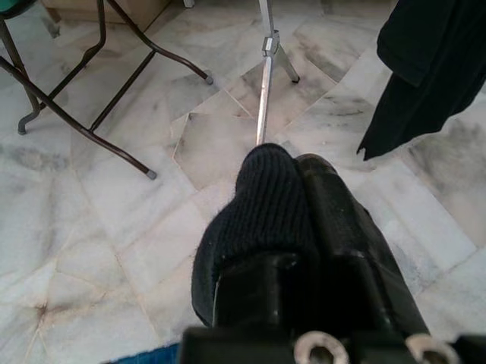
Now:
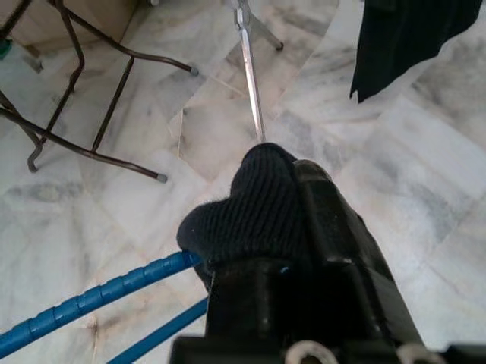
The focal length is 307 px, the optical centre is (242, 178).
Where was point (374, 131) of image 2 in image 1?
[365, 183]
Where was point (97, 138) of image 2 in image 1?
[99, 118]
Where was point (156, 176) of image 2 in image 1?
[147, 171]
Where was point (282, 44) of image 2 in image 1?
[298, 78]
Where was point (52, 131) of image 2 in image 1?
[54, 99]
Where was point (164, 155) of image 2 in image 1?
[159, 153]
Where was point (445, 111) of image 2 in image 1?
[433, 182]
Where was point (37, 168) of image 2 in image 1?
[26, 132]
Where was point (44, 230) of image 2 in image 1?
[16, 195]
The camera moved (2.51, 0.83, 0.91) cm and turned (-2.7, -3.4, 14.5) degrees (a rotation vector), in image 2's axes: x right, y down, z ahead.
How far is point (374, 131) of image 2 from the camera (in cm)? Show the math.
Same point in image 1: (365, 183)
Lens distortion: small
Corrected for the turn = (365, 183) rotated by (2.7, 3.4, -14.5) degrees = (382, 134)
Parallax in x = 382 - 374 = 8 px, too small to triangulate
Estimated depth ≈ 82.9 cm
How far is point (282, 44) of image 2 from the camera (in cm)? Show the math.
Same point in image 1: (298, 78)
Lens distortion: small
Corrected for the turn = (298, 78) rotated by (2.7, 3.4, -14.5) degrees = (288, 47)
Parallax in x = 288 - 282 = 6 px, too small to triangulate
Estimated depth ≈ 106.8 cm
